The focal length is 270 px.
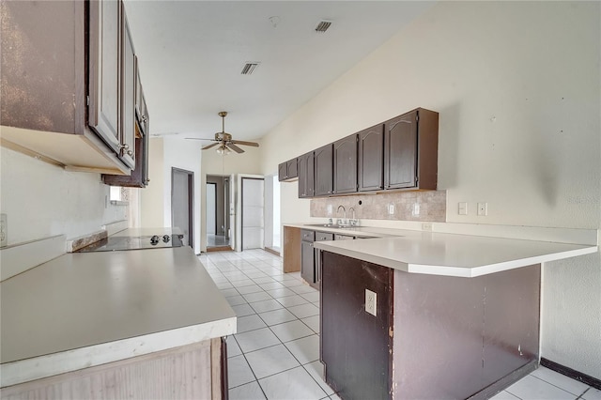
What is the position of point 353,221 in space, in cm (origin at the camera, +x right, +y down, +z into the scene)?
(78, 31, 392)

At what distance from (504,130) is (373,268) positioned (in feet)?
5.82

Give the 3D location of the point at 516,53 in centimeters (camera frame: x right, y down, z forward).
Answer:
(173, -118, 212)

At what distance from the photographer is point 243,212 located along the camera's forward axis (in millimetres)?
7086

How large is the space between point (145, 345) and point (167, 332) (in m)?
0.05

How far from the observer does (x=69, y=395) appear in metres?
0.58

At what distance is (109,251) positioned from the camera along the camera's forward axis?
1681 millimetres

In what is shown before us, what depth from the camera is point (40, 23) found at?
74 centimetres

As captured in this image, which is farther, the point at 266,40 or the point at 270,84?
the point at 270,84

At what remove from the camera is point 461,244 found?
6.01ft

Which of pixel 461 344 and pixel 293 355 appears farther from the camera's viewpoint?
pixel 293 355

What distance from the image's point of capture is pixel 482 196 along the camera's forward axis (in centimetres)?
234

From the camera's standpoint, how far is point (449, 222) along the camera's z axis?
2600 millimetres

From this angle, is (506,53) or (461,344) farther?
(506,53)

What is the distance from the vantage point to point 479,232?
232 cm

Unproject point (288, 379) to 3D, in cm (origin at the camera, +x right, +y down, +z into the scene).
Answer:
(-8, 123, 181)

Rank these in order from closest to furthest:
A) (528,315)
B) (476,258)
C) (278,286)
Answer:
1. (476,258)
2. (528,315)
3. (278,286)

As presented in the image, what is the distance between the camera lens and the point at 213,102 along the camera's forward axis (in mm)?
4730

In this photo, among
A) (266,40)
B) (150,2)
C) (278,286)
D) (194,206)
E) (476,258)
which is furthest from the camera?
(194,206)

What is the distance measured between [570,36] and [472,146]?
924mm

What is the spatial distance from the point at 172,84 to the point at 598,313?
5089 mm

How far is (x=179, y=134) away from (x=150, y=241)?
4.87m

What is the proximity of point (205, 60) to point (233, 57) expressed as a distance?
362 mm
